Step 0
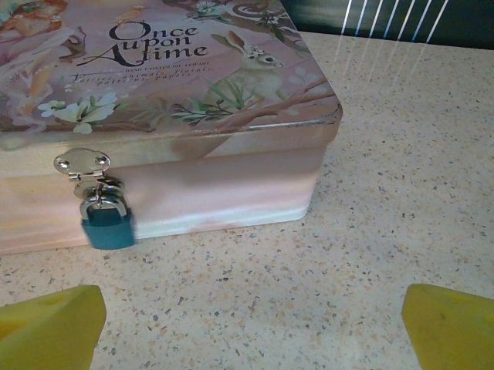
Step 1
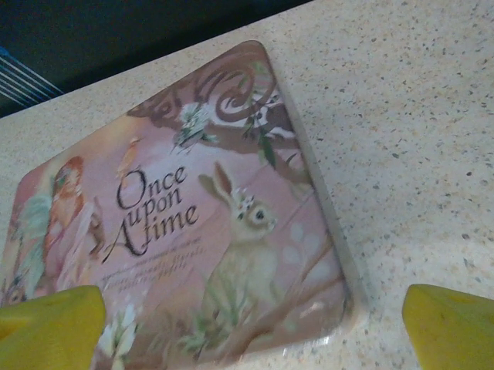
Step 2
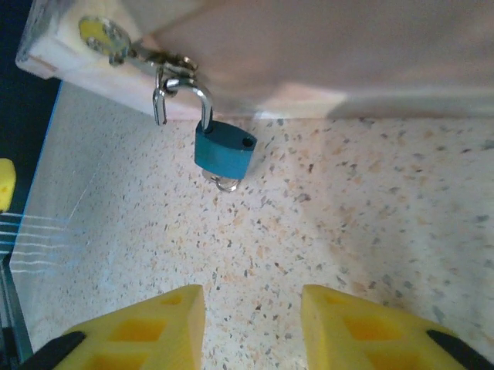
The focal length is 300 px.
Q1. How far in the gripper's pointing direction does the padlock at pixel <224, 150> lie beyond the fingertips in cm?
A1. ~4.7 cm

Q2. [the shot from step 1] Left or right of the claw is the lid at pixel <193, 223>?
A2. left

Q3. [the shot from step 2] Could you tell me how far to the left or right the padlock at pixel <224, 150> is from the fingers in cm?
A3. 1.1 cm to the left

